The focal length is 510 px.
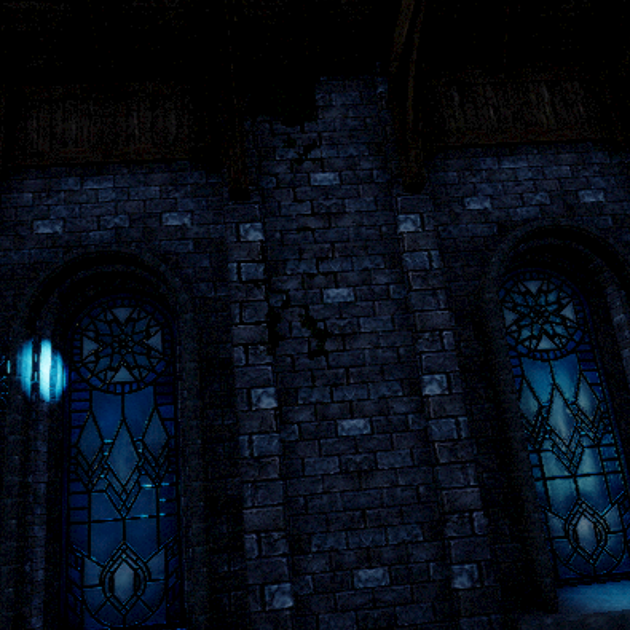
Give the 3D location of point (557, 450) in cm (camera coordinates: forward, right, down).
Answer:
(574, 278, 157)

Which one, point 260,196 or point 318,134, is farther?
point 318,134

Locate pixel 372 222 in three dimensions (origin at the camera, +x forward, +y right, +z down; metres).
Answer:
(6.20, 0.67, -1.05)

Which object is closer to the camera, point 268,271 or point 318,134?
point 268,271

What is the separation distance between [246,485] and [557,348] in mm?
4039

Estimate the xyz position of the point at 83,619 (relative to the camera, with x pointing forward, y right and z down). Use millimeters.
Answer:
(4758, -2342, 3077)

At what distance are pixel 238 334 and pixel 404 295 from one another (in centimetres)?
192

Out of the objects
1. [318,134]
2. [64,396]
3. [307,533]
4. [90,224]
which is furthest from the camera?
[318,134]

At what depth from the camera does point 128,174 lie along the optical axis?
20.4ft

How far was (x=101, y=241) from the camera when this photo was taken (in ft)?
19.3

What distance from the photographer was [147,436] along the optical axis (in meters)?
5.49

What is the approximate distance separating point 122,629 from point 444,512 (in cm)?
347

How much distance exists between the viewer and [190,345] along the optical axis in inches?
205

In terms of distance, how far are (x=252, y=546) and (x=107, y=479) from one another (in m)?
1.80

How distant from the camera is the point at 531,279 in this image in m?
6.52

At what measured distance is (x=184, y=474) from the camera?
493 centimetres

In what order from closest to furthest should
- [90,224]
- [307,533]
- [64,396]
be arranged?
[307,533] < [64,396] < [90,224]

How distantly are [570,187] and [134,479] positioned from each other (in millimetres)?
6185

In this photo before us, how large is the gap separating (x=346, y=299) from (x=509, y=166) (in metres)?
2.72

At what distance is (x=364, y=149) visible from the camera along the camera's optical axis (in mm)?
6576

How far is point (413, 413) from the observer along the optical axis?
17.7 feet

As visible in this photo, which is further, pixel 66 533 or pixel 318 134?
pixel 318 134

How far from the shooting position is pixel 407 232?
6.11 metres
